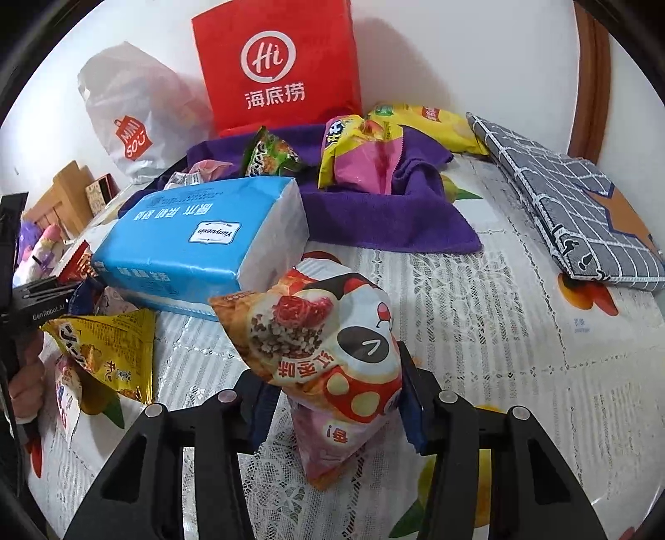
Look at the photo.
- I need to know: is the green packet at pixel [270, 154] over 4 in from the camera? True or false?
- True
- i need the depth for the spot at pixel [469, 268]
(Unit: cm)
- 16.3 cm
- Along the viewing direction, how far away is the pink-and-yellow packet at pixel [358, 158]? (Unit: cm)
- 20.1 cm
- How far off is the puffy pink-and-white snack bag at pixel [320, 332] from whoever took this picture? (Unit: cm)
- 7.7 cm
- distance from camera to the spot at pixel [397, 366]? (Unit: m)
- 0.084 m
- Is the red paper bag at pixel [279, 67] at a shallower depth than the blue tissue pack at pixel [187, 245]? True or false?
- False
